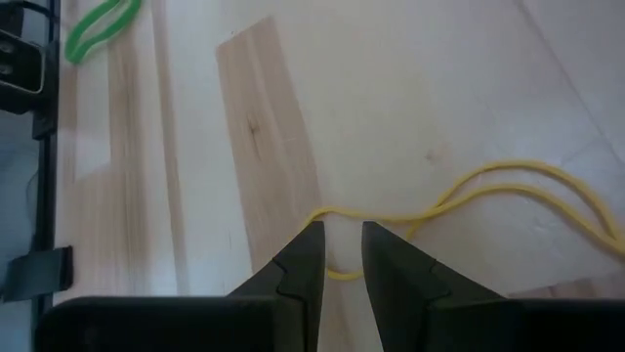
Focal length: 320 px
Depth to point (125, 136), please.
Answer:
Somewhere near 194 millimetres.
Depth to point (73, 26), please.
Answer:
Somewhere near 244 millimetres.
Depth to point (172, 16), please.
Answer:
Somewhere near 200 millimetres.
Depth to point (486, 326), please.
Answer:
Somewhere near 43 millimetres.
